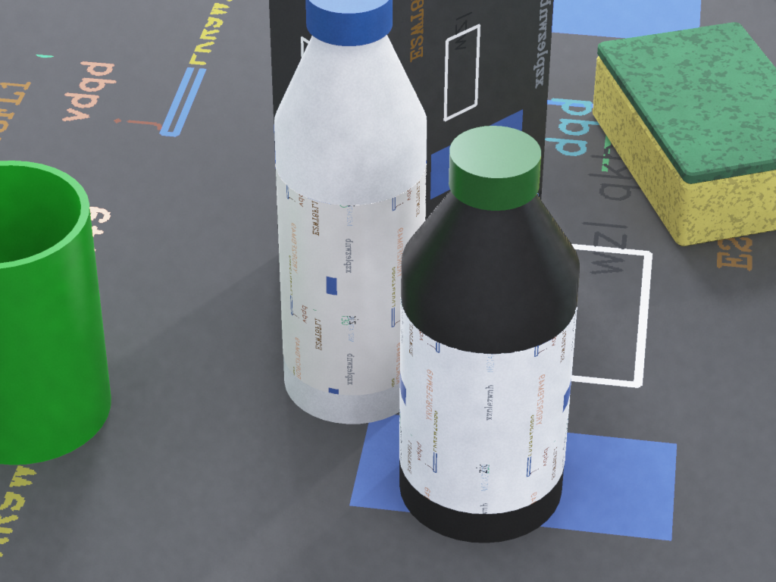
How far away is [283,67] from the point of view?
0.790 m

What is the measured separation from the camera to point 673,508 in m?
0.737

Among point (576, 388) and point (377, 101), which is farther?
point (576, 388)

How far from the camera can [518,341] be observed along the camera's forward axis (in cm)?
66.5

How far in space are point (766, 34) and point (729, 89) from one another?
125 millimetres

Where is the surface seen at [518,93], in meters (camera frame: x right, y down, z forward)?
(0.054, -0.081, 0.817)

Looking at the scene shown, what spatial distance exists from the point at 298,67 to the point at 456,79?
101 millimetres

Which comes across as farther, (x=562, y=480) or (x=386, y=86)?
(x=562, y=480)

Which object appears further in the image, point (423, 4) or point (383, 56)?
point (423, 4)

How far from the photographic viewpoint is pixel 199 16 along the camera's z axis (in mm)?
1010

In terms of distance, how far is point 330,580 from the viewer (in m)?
0.709

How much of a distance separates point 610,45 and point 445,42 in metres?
0.165

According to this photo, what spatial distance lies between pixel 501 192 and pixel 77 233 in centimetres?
16.3

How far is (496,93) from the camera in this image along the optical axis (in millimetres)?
807

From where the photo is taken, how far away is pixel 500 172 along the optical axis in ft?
2.109

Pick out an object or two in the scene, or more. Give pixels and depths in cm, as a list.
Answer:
- bottle (346,211): 70.8 cm

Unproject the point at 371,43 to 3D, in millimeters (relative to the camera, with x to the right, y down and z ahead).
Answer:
(-6, -85, 685)

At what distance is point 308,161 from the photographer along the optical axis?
0.700 metres
